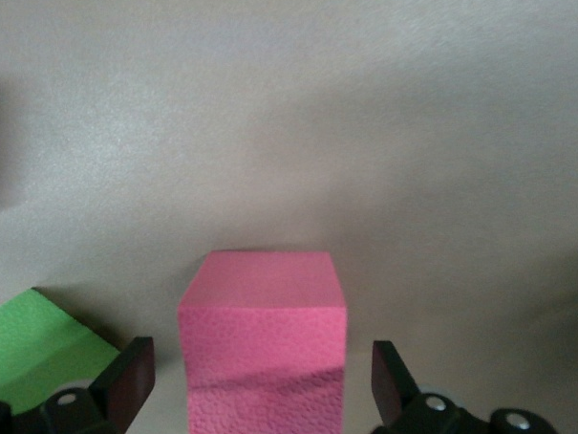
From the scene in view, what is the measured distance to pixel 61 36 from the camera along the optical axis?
0.161m

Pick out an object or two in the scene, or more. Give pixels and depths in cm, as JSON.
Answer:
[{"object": "pink cube", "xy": [264, 354], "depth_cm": 13.1}]

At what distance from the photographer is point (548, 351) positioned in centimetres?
19.8

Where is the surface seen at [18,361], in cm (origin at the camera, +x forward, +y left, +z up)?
(15.7, 11.6, -6.2)

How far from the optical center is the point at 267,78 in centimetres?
16.4

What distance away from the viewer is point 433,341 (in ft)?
0.645

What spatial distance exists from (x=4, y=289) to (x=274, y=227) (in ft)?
0.481

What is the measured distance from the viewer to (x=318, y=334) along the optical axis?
0.423ft

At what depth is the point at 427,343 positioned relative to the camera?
0.197 meters

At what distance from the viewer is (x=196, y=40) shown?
16.1 centimetres

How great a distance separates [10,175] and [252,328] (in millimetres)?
144

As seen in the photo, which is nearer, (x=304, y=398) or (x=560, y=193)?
(x=304, y=398)

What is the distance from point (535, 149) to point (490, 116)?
27 mm

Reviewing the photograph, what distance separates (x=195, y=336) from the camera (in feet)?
0.425

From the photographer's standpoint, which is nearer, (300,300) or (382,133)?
(300,300)

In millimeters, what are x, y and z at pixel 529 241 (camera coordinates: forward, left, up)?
(182, -119, -12)

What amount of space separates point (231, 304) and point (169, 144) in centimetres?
8.5

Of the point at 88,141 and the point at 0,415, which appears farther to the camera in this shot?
the point at 88,141
